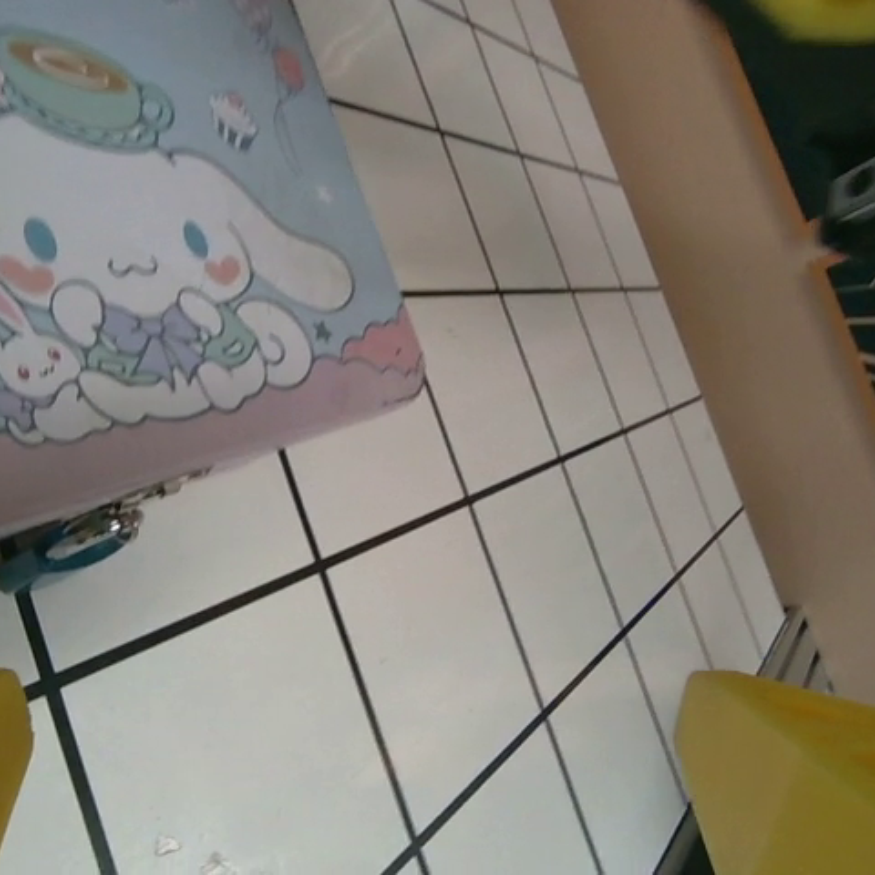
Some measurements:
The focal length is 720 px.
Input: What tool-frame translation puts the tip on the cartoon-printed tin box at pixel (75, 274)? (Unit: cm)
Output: 5.0 left, 4.2 up, 6.0 forward
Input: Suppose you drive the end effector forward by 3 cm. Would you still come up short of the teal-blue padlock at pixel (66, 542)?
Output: Yep.
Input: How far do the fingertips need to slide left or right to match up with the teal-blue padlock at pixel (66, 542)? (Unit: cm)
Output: 6.1 left
